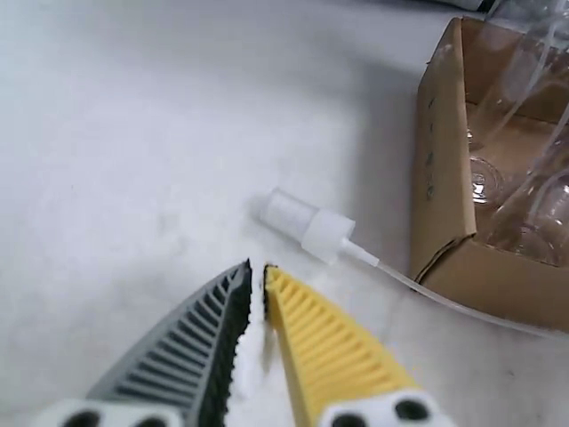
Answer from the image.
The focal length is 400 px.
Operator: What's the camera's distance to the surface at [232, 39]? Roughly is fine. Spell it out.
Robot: Twelve inches
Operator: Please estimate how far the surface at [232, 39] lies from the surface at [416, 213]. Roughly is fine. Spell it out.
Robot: Eight inches
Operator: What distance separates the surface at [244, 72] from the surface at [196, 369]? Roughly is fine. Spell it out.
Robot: Nine inches
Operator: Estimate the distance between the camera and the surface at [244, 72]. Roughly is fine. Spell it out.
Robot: Eleven inches
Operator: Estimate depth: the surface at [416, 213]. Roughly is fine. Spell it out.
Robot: Eight inches
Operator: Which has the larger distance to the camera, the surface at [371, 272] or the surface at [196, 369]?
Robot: The surface at [371, 272]
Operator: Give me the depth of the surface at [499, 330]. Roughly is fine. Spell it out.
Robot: Seven inches
